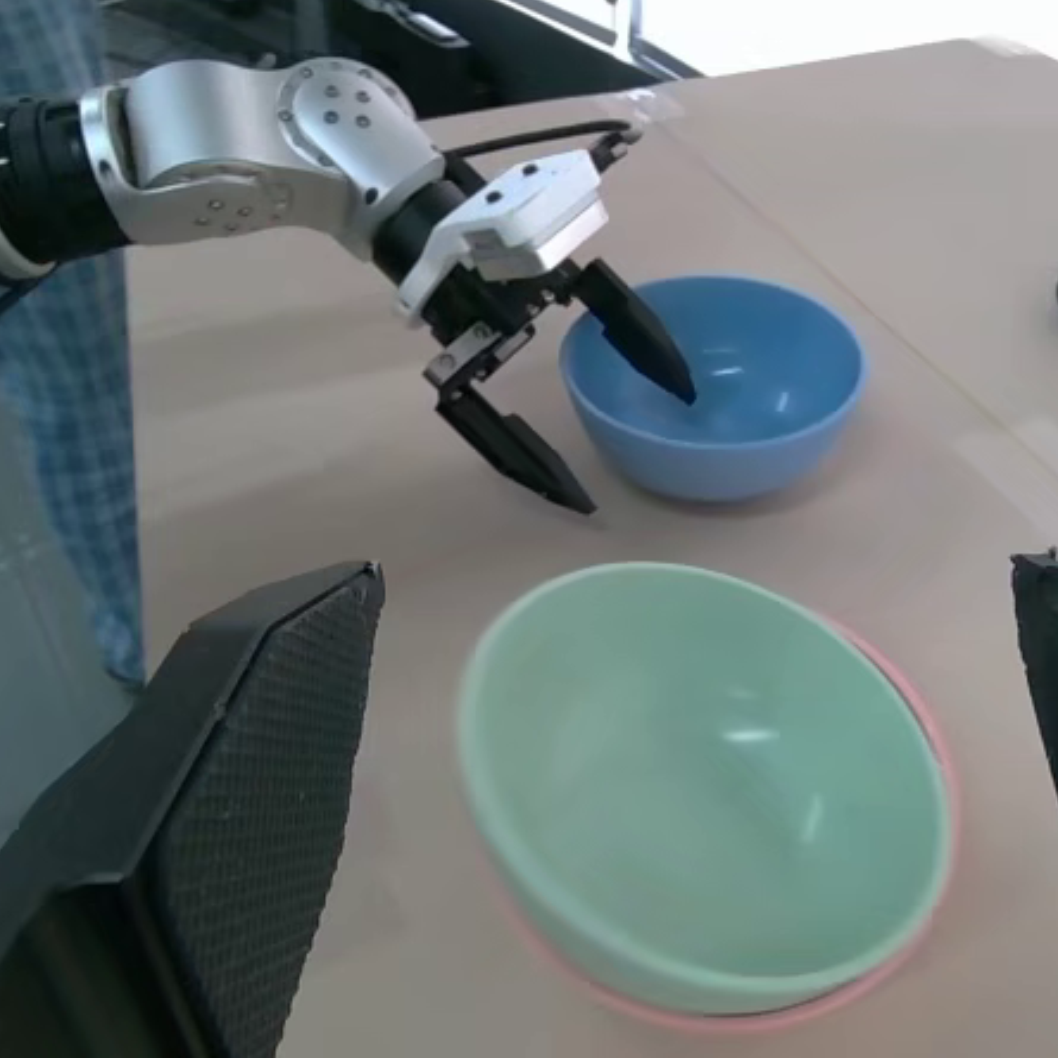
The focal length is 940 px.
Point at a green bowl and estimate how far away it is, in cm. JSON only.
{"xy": [709, 807], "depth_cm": 29.0}
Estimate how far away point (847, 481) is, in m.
0.42
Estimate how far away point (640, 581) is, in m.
0.28
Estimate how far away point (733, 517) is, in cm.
40.6
